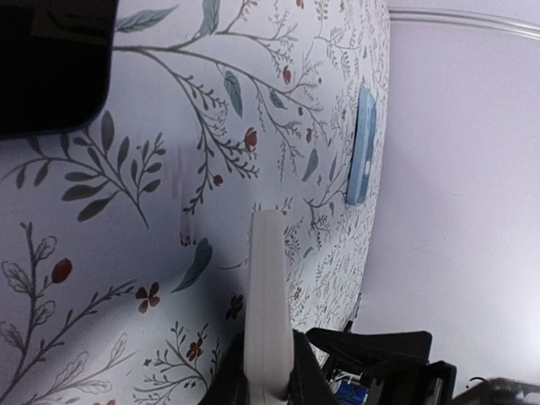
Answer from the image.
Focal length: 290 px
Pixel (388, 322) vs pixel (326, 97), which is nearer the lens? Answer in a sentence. Between pixel (388, 322) and pixel (326, 97), the one more in the foreground is pixel (326, 97).
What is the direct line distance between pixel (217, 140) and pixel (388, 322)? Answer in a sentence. The straight-line distance between pixel (217, 140) and pixel (388, 322) is 0.785m.
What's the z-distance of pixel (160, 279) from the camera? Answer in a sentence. Measured from the camera, pixel (160, 279) is 0.104m away.
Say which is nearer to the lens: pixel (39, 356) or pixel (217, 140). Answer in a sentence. Measured from the camera, the closer of pixel (39, 356) and pixel (217, 140) is pixel (39, 356).
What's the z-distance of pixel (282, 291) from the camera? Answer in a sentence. The estimated depth of pixel (282, 291) from the camera is 0.081m.
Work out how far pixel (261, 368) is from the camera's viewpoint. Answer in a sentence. In camera coordinates, pixel (261, 368) has a depth of 0.064m.
